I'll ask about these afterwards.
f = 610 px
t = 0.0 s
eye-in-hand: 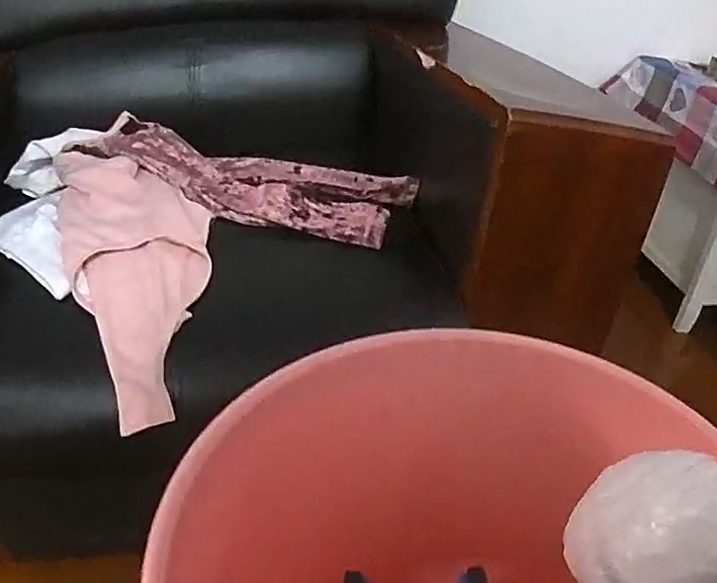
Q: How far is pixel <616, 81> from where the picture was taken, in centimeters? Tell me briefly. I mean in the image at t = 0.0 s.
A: 126 centimeters, roughly.
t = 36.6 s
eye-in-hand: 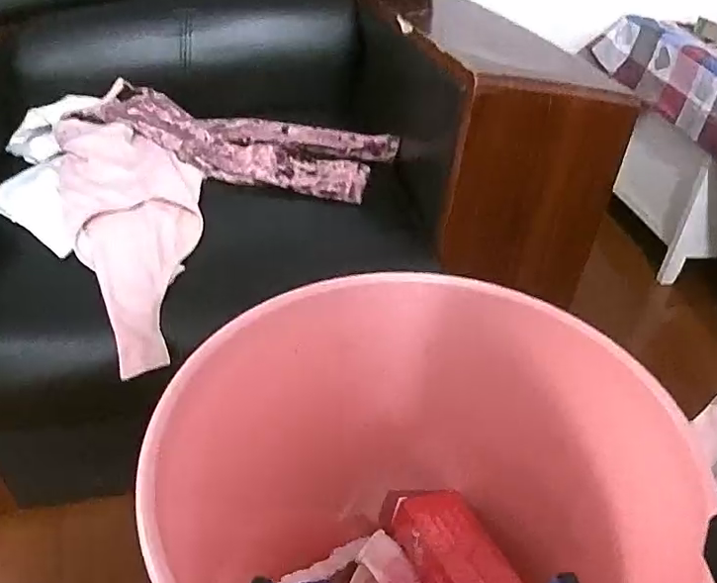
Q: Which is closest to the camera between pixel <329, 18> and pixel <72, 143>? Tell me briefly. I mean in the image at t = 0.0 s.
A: Looks like pixel <72, 143>.
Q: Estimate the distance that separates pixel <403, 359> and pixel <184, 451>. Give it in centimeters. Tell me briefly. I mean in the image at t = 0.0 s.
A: Best guess: 34 centimeters.
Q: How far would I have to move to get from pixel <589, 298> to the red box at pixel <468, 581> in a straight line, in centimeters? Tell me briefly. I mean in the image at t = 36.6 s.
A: Roughly 99 centimeters.
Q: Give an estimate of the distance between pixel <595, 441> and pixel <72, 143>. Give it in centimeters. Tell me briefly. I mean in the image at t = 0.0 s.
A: That's roughly 76 centimeters.
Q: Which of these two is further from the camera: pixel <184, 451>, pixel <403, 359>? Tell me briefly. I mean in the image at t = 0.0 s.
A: Farther: pixel <184, 451>
